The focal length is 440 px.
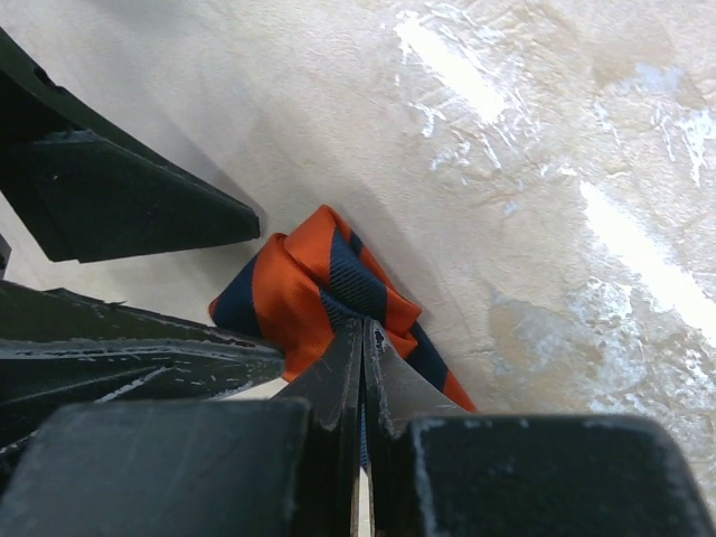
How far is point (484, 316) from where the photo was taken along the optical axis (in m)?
0.158

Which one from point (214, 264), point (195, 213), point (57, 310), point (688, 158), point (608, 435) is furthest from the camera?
point (214, 264)

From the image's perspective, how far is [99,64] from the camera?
203mm

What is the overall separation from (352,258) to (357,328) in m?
0.024

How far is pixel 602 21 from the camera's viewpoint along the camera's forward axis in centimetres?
13.4

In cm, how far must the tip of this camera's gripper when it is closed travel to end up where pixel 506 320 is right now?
5.1

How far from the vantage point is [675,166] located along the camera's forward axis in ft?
0.435

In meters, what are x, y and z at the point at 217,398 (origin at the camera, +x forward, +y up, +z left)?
(0.136, -0.038, 0.046)

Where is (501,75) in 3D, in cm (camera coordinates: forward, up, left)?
(14.6, 6.7, -4.5)

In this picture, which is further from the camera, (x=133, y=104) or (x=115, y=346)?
(x=133, y=104)

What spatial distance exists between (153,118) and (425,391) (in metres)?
0.180

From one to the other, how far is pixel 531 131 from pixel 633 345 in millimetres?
78

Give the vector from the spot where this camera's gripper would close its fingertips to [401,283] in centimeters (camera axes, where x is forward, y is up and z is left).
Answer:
(1.8, 1.5, -1.4)

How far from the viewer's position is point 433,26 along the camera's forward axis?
15.1 centimetres

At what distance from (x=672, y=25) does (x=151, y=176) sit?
16.8cm

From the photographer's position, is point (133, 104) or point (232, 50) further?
point (133, 104)

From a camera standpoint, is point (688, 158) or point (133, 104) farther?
point (133, 104)

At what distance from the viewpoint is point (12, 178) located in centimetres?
13.6

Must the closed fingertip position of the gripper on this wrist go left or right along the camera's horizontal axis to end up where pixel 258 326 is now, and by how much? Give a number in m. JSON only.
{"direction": "left", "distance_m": 0.035}

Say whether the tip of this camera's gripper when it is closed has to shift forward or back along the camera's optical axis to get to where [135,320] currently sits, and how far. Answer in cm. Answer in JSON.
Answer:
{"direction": "back", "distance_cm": 4.6}

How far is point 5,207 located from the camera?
239 mm

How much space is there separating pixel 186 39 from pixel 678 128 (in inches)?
7.39

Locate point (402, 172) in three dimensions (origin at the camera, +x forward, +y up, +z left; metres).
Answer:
(0.162, 0.038, -0.013)

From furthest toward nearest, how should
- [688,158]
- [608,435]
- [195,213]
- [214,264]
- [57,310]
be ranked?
[214,264], [195,213], [688,158], [57,310], [608,435]

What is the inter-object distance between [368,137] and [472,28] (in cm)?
5.0

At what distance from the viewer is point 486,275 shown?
15.6cm

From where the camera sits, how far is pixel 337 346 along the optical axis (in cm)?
11.7
